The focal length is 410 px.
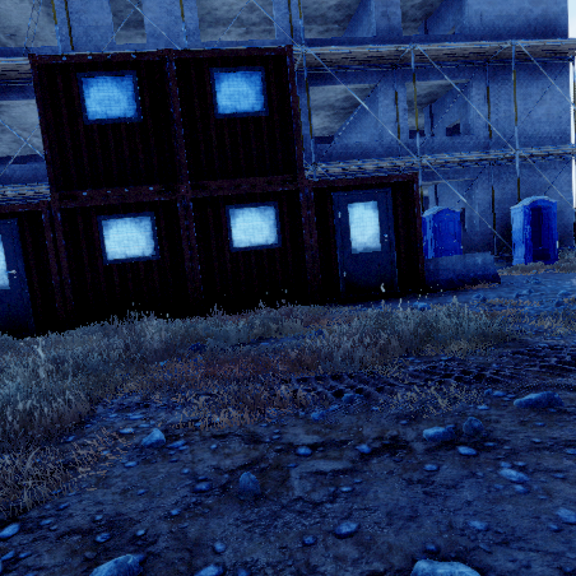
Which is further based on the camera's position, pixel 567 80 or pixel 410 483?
pixel 567 80

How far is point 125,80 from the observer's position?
7.86 meters

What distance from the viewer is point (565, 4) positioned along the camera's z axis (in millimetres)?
18154

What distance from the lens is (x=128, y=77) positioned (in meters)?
7.87

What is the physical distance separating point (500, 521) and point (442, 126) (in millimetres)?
22156

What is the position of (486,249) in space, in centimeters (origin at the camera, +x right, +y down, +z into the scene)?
(857, -162, 1805)

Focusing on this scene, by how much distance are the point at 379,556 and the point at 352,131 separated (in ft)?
73.4

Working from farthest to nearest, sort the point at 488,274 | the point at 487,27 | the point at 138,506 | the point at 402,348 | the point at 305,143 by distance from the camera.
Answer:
1. the point at 487,27
2. the point at 305,143
3. the point at 488,274
4. the point at 402,348
5. the point at 138,506

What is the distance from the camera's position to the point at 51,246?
7.65 metres

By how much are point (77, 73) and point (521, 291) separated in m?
9.34

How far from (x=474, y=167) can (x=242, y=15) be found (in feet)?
40.4

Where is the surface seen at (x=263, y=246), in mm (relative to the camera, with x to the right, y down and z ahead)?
(-520, -820, 8384)

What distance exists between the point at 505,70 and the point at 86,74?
56.1 ft

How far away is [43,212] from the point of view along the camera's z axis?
25.0ft

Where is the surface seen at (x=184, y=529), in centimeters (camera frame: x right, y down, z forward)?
(-41, 96, 155)

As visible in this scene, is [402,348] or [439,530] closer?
[439,530]

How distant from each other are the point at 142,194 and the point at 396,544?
7770mm

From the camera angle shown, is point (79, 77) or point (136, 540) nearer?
point (136, 540)

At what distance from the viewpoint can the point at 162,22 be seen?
15.4m

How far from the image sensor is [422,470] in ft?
6.01

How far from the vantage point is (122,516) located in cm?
167

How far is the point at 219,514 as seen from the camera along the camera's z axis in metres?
1.63

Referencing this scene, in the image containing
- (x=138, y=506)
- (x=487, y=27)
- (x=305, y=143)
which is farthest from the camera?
(x=487, y=27)
